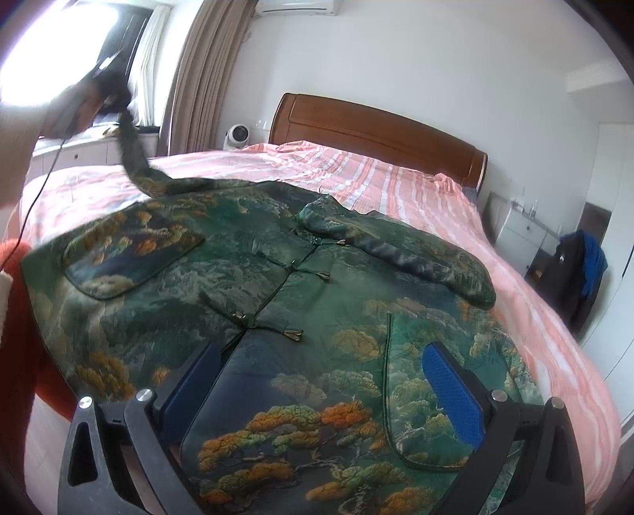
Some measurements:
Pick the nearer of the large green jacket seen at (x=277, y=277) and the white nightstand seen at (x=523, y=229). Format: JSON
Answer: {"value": "large green jacket"}
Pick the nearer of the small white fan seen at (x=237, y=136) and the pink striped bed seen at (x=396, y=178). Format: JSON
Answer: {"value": "pink striped bed"}
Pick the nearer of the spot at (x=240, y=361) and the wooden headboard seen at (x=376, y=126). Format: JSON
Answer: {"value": "spot at (x=240, y=361)"}
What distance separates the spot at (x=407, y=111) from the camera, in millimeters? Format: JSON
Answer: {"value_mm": 1604}
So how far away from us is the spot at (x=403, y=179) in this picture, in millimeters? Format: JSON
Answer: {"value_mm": 1651}
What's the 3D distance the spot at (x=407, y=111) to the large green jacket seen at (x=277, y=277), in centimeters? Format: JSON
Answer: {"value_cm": 206.9}
